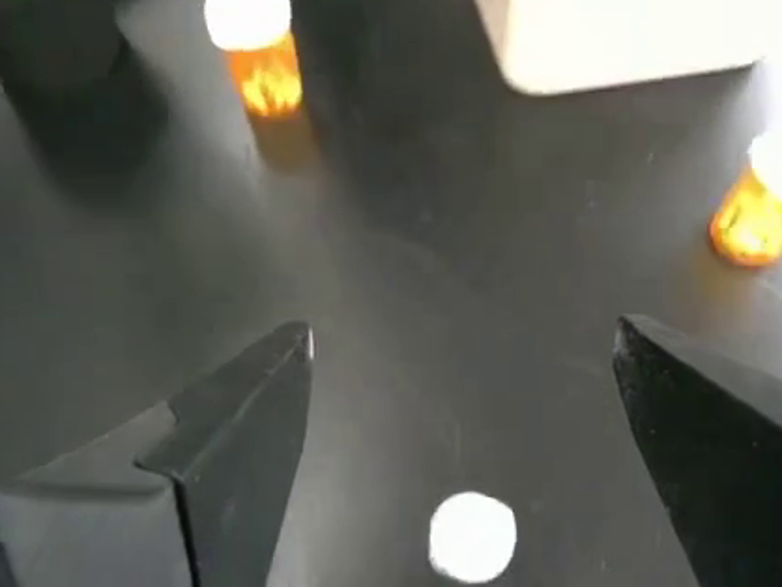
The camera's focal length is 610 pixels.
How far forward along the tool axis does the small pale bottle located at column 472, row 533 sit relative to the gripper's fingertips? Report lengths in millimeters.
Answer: 58 mm
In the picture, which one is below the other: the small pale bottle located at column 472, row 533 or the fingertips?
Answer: the small pale bottle located at column 472, row 533
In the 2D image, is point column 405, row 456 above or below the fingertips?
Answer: below
